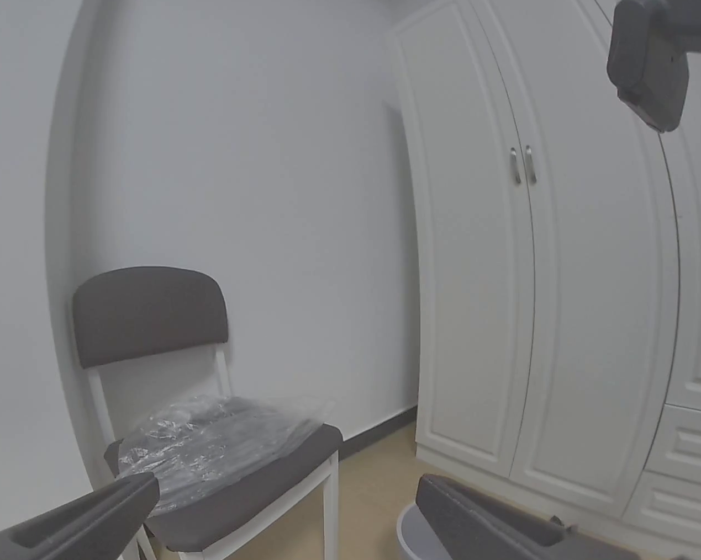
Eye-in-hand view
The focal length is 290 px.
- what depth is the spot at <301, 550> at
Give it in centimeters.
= 56.1
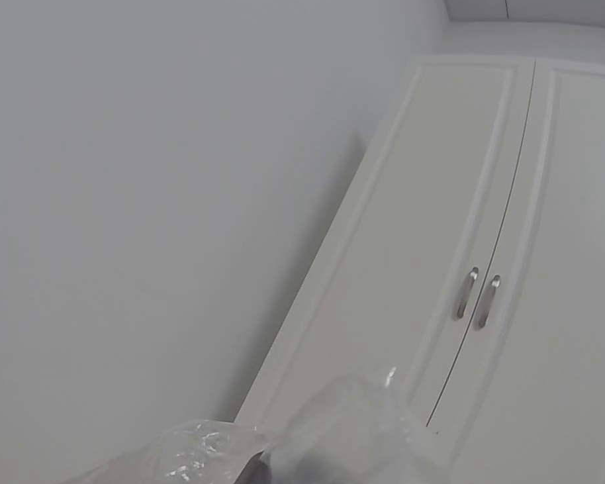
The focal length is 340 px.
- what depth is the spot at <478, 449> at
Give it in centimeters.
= 49.6
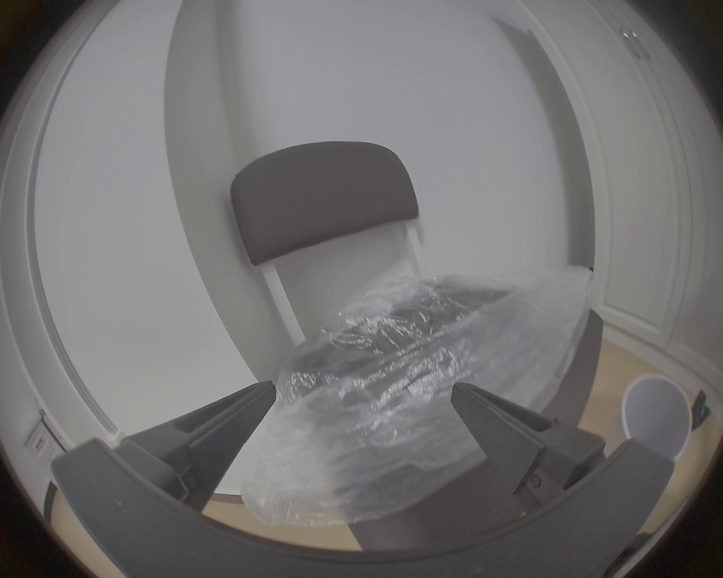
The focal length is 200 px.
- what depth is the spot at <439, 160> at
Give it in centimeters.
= 46.1
